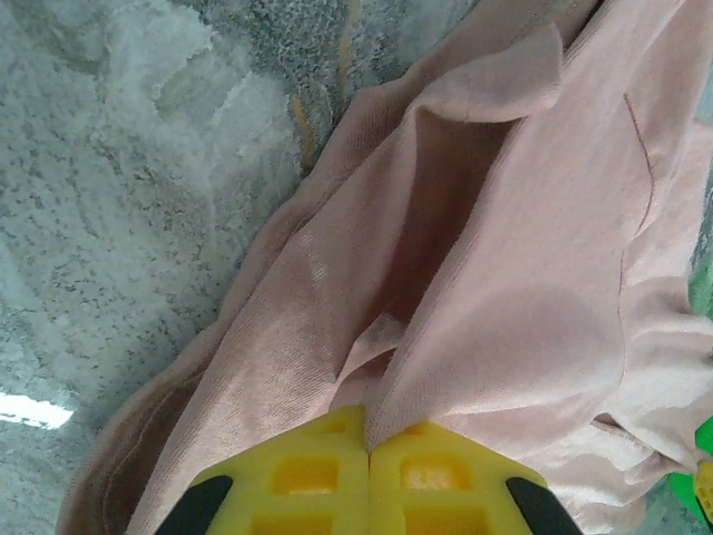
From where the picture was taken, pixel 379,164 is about 0.11 meters away.
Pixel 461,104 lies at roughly 0.10 meters from the camera.
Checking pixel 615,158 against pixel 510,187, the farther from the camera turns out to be pixel 615,158.
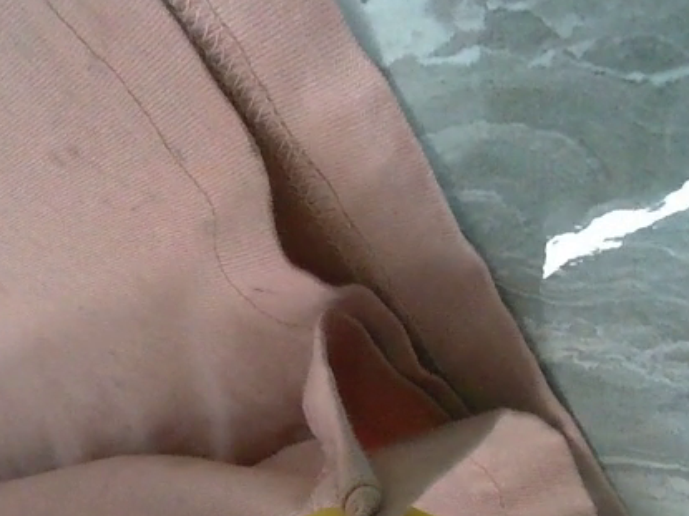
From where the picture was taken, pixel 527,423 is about 0.12 meters away.
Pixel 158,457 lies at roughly 0.19 meters from the camera.
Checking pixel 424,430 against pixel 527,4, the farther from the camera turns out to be pixel 424,430.
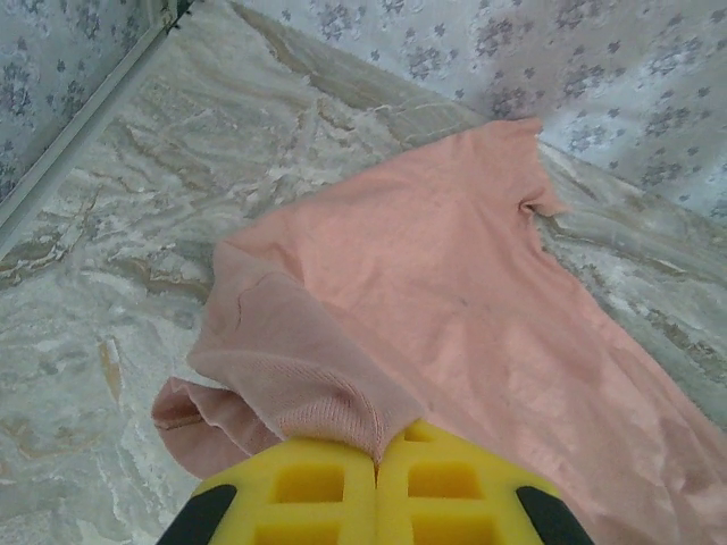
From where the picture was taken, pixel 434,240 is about 0.47 meters away.
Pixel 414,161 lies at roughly 0.50 meters from the camera.
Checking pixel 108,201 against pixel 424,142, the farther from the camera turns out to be pixel 424,142.
